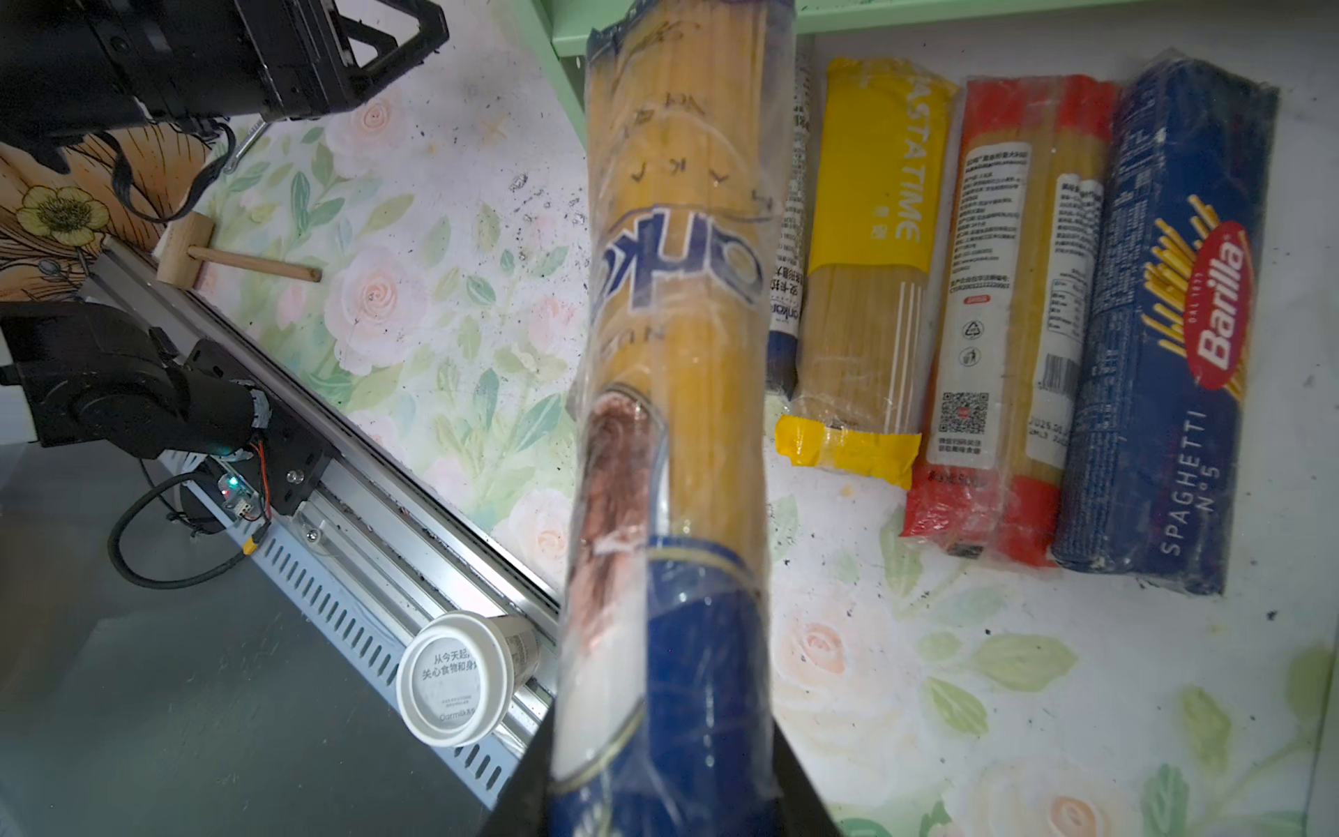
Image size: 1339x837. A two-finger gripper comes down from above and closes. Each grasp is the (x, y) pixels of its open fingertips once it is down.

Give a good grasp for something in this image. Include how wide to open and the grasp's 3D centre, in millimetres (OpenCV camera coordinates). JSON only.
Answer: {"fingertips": [[458, 596], [503, 741]], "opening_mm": 90, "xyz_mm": [-115, 136, 306]}

